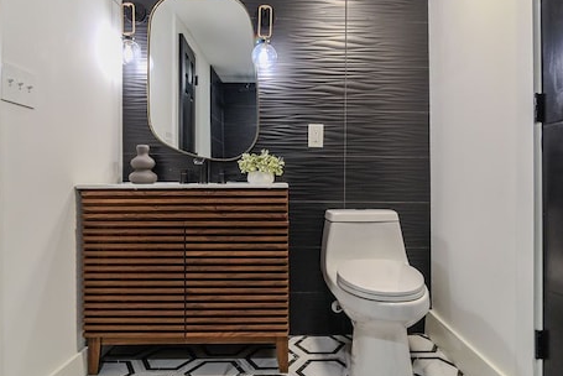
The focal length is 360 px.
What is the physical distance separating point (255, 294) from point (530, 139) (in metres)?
1.24

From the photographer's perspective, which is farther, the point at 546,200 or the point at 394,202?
the point at 394,202

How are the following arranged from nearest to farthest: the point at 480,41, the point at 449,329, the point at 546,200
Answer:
the point at 546,200 → the point at 480,41 → the point at 449,329

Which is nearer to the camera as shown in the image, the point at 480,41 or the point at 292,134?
the point at 480,41

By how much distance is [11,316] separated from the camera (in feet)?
4.17

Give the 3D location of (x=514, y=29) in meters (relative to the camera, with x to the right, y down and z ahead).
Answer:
(0.84, -0.57, 1.20)

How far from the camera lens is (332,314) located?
6.72 ft

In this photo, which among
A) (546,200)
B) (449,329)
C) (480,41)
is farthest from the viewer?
(449,329)

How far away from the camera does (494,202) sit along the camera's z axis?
137 cm

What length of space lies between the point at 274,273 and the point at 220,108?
1.00 metres

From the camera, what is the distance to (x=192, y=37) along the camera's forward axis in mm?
2050

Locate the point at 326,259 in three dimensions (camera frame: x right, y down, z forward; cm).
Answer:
(23, 36, 182)

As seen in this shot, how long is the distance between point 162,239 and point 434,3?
1.89 meters

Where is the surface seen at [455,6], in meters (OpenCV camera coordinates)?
(0.86, -0.89, 1.66)

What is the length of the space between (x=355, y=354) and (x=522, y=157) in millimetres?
1004

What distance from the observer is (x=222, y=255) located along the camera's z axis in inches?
64.0

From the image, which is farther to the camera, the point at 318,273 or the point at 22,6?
the point at 318,273

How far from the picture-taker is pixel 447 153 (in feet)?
5.92

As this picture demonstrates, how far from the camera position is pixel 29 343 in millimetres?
1358

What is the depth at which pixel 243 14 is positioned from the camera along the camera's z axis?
2.03m

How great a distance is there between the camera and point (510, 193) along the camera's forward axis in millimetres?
1259

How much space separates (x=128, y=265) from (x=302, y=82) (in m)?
1.29

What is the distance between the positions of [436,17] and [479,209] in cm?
112
